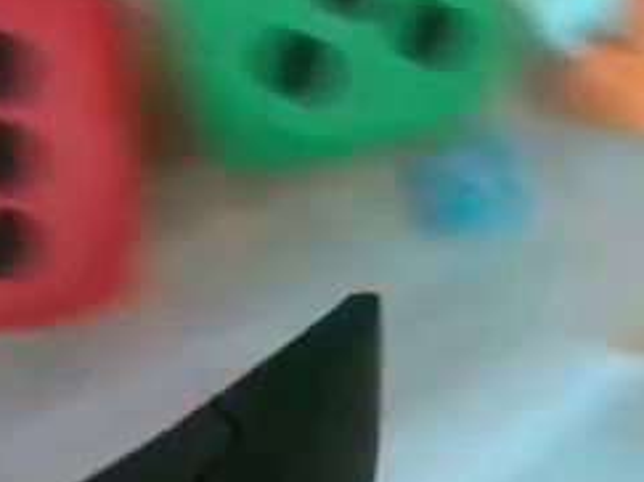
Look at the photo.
Roughly how far is pixel column 435, row 462 from pixel column 306, row 274 in the actual scene?

83 millimetres

Distance of pixel column 120, row 353 from camera < 220 millimetres? Reply YES or NO.

NO

which one closer to camera, pixel column 205, row 41 or pixel column 33, row 427?

Pixel column 205, row 41

